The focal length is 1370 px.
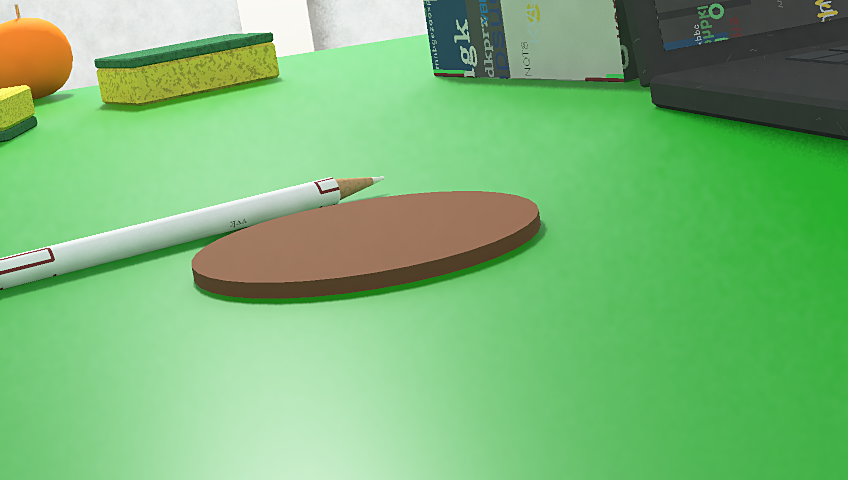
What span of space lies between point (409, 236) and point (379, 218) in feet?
0.098

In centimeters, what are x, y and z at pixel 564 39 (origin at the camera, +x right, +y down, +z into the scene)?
(6.6, -9.4, 64.5)

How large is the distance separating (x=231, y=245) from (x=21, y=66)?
0.657 m

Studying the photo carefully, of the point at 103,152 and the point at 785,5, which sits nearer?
the point at 785,5

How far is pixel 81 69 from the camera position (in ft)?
14.884

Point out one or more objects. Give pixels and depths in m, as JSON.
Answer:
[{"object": "sponge", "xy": [186, 68], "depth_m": 0.853}]

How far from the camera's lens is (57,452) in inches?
9.62

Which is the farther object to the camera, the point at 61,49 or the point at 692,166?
the point at 61,49

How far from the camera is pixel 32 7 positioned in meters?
4.511

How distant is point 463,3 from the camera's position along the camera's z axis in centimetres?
71.3

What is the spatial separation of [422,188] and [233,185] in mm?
92

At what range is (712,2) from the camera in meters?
0.537

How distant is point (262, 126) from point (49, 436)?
41.2 cm

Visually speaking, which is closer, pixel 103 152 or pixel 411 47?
pixel 103 152

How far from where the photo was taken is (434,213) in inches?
14.89

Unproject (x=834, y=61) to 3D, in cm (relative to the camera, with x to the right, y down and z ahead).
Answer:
(14.6, -6.3, 48.8)

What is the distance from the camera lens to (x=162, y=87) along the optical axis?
84.6cm

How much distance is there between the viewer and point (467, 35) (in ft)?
2.352
